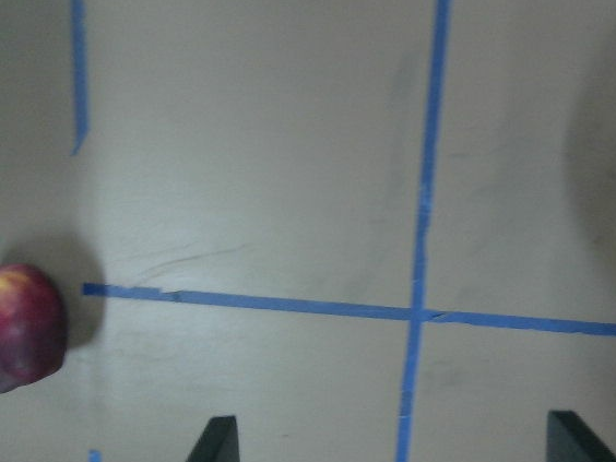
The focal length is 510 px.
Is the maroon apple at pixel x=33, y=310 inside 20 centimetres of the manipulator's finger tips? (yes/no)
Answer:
no
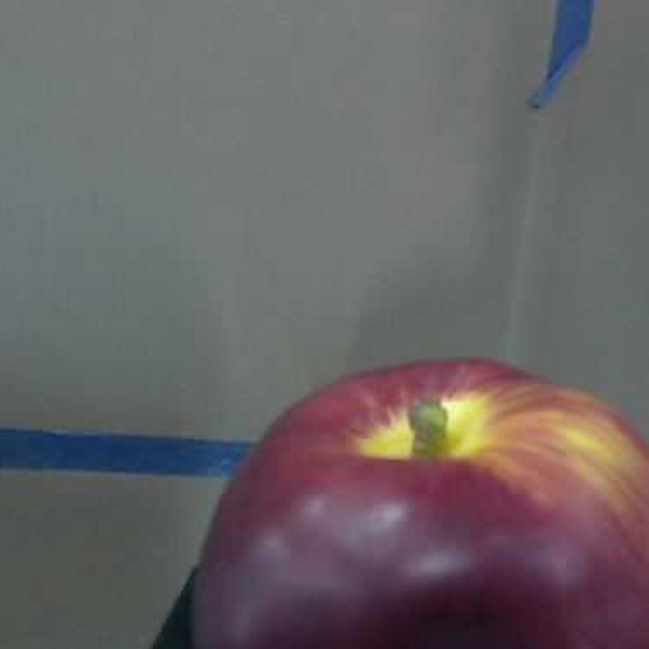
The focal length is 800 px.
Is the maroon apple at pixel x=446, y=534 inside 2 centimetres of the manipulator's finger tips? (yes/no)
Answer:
no
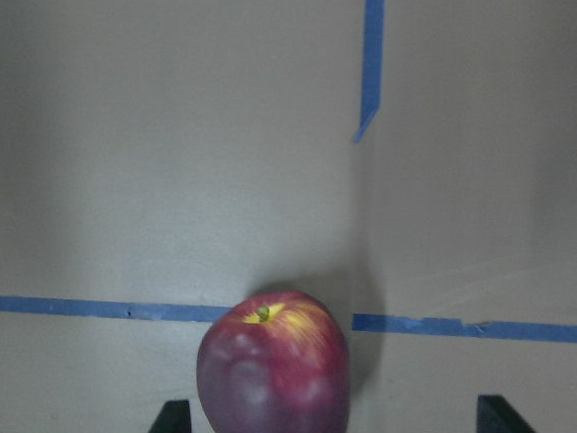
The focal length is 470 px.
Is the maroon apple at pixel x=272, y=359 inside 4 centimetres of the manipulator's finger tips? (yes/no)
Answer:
no
